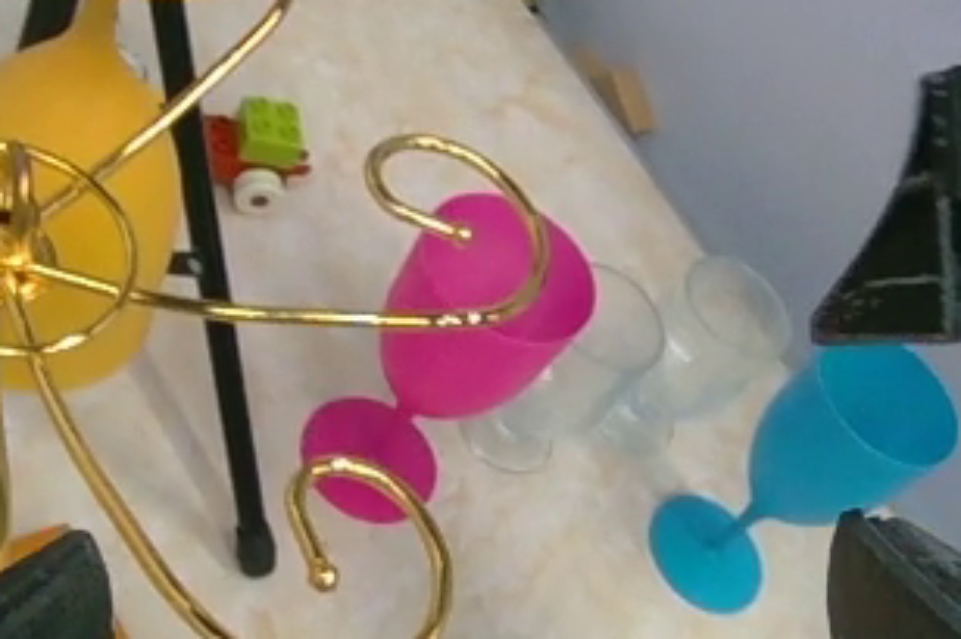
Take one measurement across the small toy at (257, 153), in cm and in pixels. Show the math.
True span ≈ 5.8 cm
Edges: (246, 102), (269, 205)
Span in the image = √((269 - 246)² + (205 - 102)²) = 106 px
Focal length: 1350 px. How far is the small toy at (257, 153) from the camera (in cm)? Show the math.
Distance = focal length · true span / span in the image = 1350 · 5.8 / 106 = 73.9 cm
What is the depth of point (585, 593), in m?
0.719
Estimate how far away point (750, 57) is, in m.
0.954
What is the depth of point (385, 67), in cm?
88.6
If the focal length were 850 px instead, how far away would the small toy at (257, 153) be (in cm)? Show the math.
Distance = focal length · true span / span in the image = 850 · 5.8 / 106 = 46.5 cm
